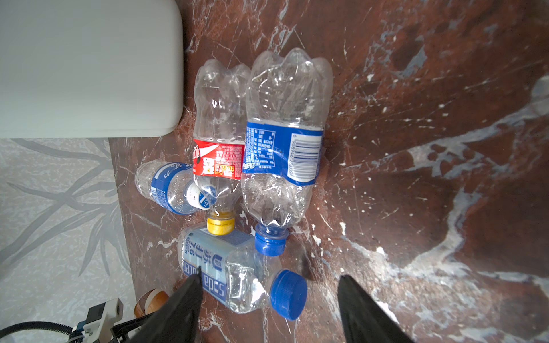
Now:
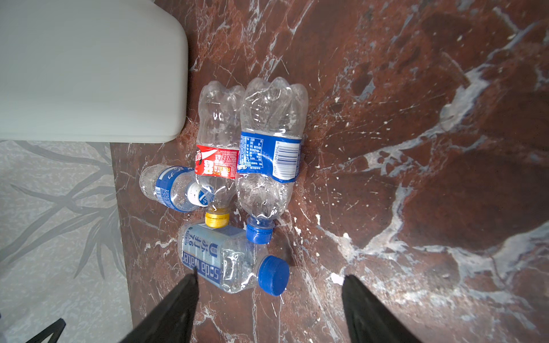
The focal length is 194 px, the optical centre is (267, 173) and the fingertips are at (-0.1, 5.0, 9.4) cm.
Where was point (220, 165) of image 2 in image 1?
[223, 163]
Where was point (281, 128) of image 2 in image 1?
[297, 117]
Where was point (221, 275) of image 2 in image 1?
[227, 291]
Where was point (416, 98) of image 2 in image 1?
[492, 70]
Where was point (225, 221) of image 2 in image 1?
[230, 227]
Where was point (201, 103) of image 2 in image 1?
[197, 87]
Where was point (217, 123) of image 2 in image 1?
[217, 112]
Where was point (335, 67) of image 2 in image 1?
[368, 34]
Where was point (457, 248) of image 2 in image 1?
[547, 278]
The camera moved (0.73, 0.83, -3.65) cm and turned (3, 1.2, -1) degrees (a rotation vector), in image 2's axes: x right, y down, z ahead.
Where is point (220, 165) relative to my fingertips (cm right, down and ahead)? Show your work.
Same point in image 1: (223, 163)
Lens distortion: small
Corrected for the turn = (223, 163) rotated by (-3, -1.2, 1) degrees = (219, 172)
Disparity in y = 172 - 165 = 7 px, too small to triangulate
Estimated depth ≈ 21.5 cm
Right of the camera = (x - centre x) * depth / focal length = (220 - 267) * 21.5 / 194 = -5.2 cm
Down from the camera = (y - centre y) * depth / focal length = (165 - 173) * 21.5 / 194 = -0.9 cm
Offset = (right, down, depth) - fingertips = (-5.2, -0.9, 21.5) - (-0.1, 5.0, 9.4) = (-5.1, -5.9, 12.1) cm
Would closing now pinch that exact spot? no
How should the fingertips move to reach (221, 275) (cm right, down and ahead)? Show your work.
Same point in image 1: (227, 291)
Lens distortion: small
Corrected for the turn = (227, 291) rotated by (-3, -1.2, 1) degrees = (219, 305)
Disparity in y = 305 - 275 = 30 px
Pixels from centre = 305 - 173 = 132 px
Depth = (focal length * move down - pixels from centre * move ahead) / disparity = (194 * 0.83 - 132 * (-3.65)) / 30 = (161.02 - (-481.8)) / 30 = 642.82 / 30 = 21.4 cm
Right of the camera ≈ -5.1 cm
Down from the camera ≈ 10.6 cm
Offset = (right, down, depth) - fingertips = (-5.1, 10.6, 21.4) - (-0.1, 5.0, 9.4) = (-5.0, 5.6, 12.0) cm
Would closing now pinch that exact spot? no
